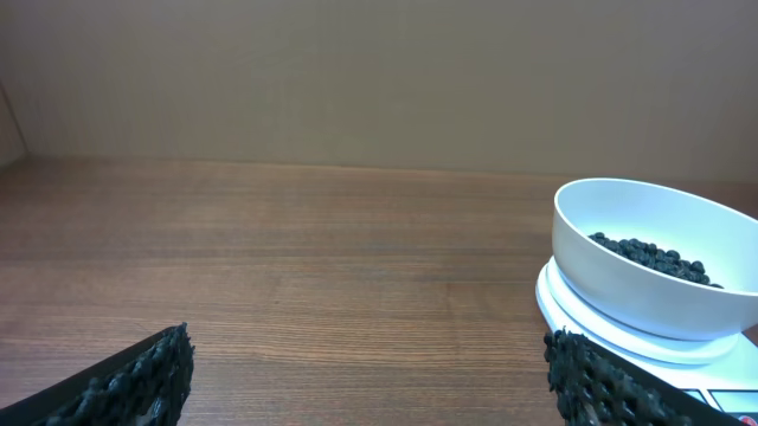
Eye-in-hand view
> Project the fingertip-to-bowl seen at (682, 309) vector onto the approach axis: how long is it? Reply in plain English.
Approx. 0.122 m.
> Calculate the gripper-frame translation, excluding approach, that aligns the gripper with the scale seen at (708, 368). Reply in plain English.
Roughly 0.240 m right and 0.151 m down.
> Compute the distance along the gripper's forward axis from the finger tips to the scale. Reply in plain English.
Still 0.129 m.
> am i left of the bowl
Yes
